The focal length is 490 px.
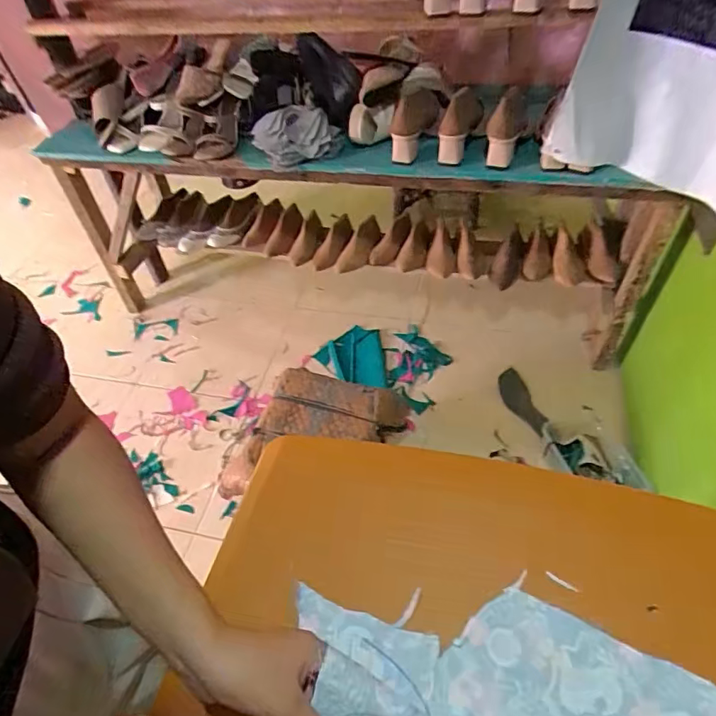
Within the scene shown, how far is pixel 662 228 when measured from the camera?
1026 millimetres

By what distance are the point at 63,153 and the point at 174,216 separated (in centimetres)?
63.7

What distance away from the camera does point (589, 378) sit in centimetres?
134.8

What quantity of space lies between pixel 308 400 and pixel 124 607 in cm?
77.0

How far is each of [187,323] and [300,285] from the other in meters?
0.401

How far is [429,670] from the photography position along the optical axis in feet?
1.297

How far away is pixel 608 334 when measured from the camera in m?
1.264

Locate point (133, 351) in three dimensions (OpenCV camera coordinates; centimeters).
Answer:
(-71.9, -2.2, 158.1)

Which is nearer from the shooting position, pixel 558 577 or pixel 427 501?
pixel 558 577

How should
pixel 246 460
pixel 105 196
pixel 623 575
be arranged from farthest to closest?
pixel 105 196
pixel 246 460
pixel 623 575

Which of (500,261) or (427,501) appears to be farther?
(500,261)

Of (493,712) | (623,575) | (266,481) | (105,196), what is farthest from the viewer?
(105,196)

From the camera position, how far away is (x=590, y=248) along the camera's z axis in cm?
130.7

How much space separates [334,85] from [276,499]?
3.165ft

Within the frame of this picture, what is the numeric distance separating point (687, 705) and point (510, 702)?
12.9 cm

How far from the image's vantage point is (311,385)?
3.686 feet

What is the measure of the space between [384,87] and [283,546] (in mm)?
968

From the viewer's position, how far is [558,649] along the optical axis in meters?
0.398

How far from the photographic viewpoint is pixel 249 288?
1.743 metres

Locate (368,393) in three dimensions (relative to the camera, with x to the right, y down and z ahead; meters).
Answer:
(0.023, 0.078, 1.098)

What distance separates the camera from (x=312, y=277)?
1.625 m

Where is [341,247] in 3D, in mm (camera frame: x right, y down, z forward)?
(-50, -336, 1495)

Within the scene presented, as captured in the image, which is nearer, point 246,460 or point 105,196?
point 246,460
